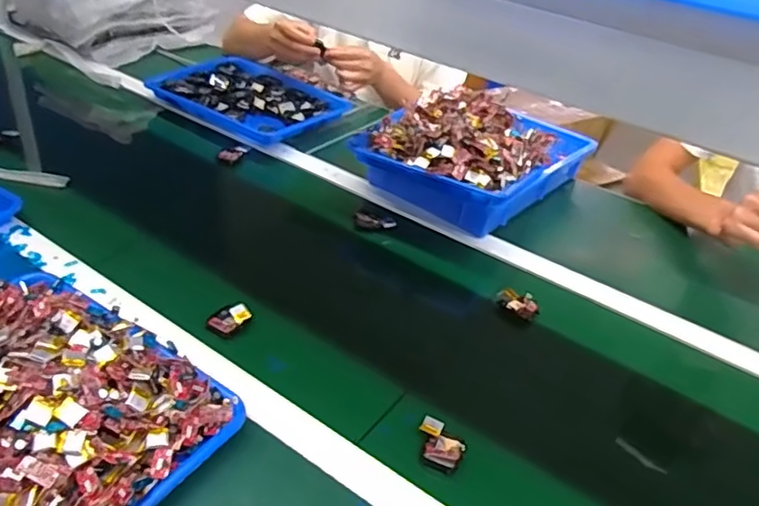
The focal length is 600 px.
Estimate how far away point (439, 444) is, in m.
0.575
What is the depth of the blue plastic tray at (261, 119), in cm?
115.2
